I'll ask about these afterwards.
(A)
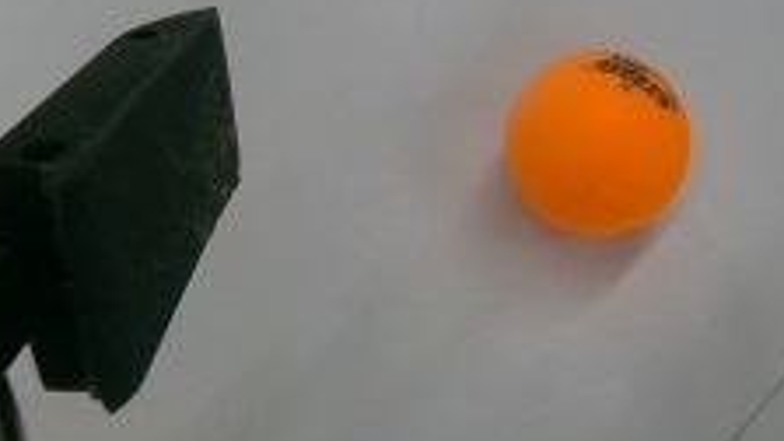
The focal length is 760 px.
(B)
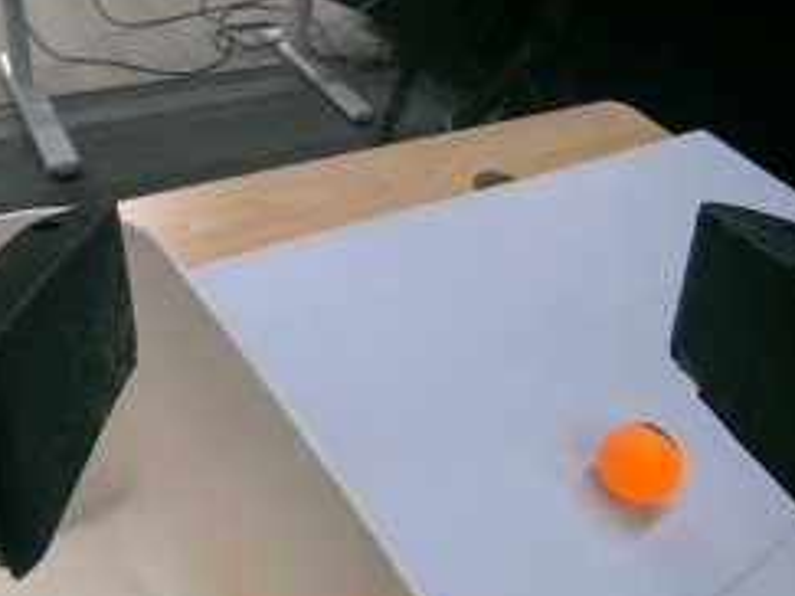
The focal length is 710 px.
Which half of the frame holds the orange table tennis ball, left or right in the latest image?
right

